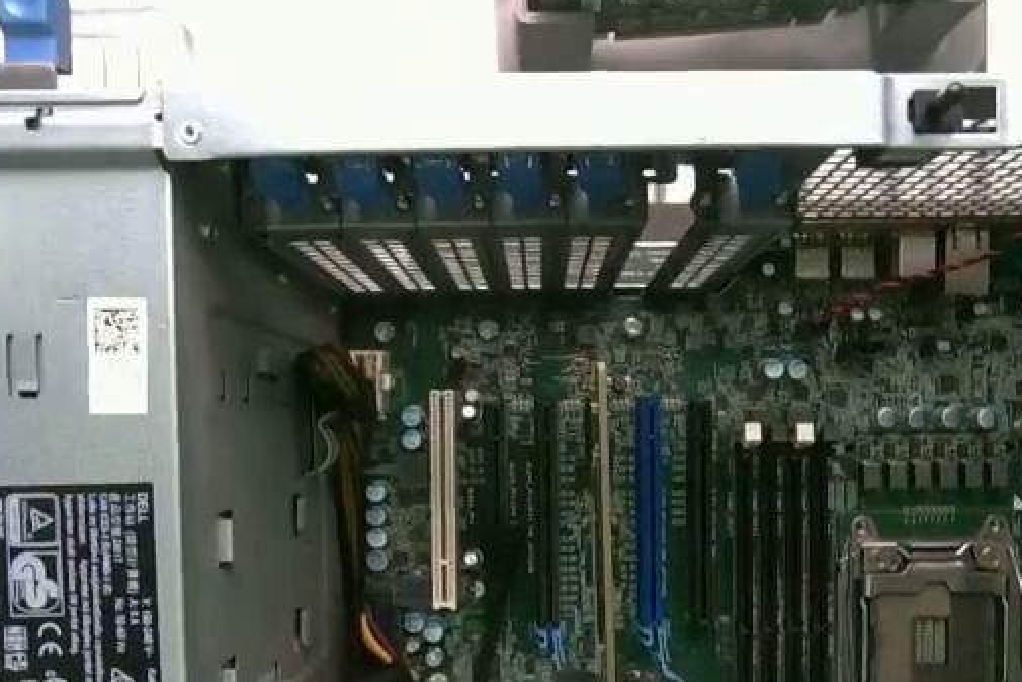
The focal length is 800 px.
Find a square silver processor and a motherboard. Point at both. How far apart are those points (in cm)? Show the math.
Square silver processor: pixel (929, 610), depth ≈ 32.6 cm
Motherboard: pixel (871, 482), depth ≈ 32.0 cm
Offset across the image ≈ 5.9 cm
Depth offset = 32.6 - 32.0 = 0.6 cm
Distance = √(offset across the image² + depth offset²) = √(5.9² + 0.6²) = 5.9 cm
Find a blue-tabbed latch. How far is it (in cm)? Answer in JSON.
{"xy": [35, 17], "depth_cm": 17.8}
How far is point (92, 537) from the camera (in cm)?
17.7
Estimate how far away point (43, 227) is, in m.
0.175
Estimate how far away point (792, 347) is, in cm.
32.6
